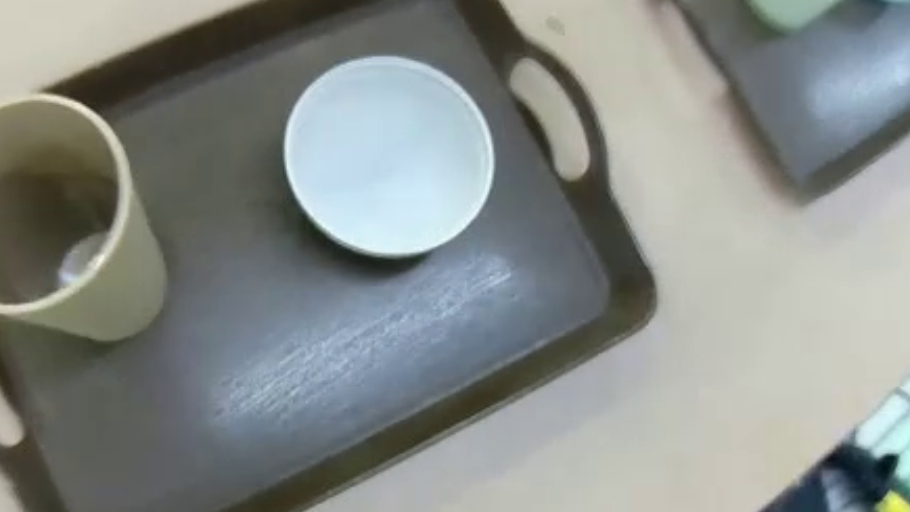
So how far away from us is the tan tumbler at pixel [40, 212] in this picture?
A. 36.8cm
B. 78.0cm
A. 36.8cm
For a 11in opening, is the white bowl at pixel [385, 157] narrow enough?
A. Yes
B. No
A. Yes
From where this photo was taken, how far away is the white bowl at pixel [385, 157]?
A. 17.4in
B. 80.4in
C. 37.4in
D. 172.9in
A. 17.4in
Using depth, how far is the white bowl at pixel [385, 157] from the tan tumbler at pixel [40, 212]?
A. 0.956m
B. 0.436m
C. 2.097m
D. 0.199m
D. 0.199m
